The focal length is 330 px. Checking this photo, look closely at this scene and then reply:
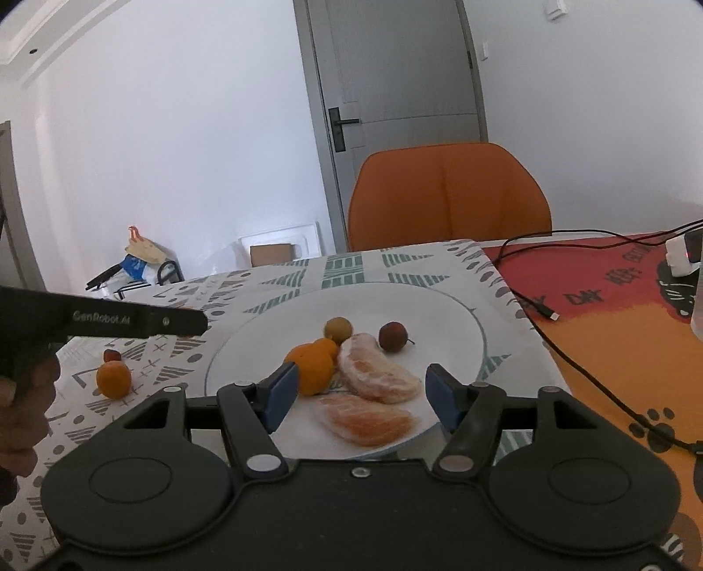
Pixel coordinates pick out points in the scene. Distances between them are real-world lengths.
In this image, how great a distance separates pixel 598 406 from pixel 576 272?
0.788 ft

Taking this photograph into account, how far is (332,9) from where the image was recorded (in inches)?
47.49

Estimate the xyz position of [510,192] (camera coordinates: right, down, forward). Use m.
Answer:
(0.343, -0.226, 0.679)

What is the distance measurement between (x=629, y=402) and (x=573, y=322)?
0.370 ft

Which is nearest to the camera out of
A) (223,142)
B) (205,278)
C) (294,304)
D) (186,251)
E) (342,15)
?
(294,304)

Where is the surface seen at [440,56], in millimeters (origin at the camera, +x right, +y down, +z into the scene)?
(401, -1176, 1312)

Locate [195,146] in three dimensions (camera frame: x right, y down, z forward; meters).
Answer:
(-0.908, -0.791, 1.515)

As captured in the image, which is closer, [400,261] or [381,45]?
[400,261]

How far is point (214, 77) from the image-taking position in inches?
53.40

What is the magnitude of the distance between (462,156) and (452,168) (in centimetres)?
4.3

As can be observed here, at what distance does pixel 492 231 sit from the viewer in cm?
71.2

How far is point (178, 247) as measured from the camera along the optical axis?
5.749 ft

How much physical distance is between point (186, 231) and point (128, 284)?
1.726ft

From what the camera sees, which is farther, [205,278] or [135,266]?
[135,266]

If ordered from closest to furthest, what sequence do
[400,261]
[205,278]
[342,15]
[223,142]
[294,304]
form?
[294,304], [400,261], [205,278], [342,15], [223,142]

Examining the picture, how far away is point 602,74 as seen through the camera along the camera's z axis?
0.53m

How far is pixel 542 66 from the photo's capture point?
790 mm

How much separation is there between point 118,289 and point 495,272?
2131 millimetres

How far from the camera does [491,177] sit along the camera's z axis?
0.70 metres

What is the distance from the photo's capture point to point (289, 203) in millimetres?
1649

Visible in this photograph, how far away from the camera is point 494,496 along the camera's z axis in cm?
4.5

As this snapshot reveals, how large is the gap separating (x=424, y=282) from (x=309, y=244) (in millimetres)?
1394

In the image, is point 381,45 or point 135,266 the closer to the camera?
point 381,45
